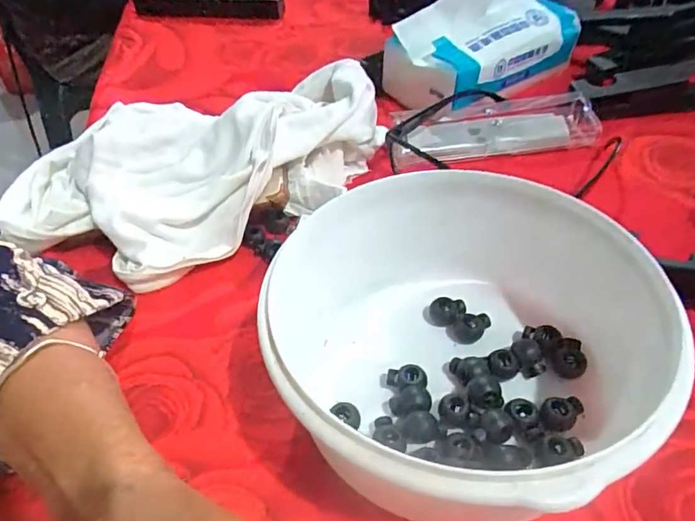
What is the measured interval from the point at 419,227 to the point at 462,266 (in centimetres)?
3.8

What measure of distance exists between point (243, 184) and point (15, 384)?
186 millimetres

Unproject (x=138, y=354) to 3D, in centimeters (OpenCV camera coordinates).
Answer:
(-11.9, 5.4, 28.1)

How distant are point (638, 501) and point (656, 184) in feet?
0.825

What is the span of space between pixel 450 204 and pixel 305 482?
16.0 centimetres

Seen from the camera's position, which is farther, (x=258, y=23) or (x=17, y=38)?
(x=17, y=38)

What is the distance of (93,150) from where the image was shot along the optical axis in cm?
34.8

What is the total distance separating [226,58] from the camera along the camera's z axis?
0.586 metres

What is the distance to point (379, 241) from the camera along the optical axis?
0.284 metres

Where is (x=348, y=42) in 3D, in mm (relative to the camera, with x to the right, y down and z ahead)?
(0, -264, 620)

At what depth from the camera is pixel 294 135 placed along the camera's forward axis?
0.369 metres

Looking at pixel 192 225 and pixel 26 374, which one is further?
pixel 192 225

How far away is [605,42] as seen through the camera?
50.5cm

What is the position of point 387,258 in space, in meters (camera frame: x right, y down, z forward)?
(0.023, -0.001, 0.293)

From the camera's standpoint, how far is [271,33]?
0.636 metres

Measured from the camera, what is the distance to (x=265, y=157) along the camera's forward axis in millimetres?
338

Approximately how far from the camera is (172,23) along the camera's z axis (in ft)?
2.130

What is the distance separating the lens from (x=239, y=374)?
0.273m

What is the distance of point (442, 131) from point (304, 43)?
0.894 feet

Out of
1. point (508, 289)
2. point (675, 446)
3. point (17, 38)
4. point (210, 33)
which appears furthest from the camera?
point (17, 38)

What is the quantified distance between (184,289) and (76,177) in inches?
5.22

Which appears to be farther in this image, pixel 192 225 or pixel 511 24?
pixel 511 24

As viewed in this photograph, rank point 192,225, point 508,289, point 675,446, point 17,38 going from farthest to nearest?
point 17,38 > point 192,225 > point 508,289 > point 675,446
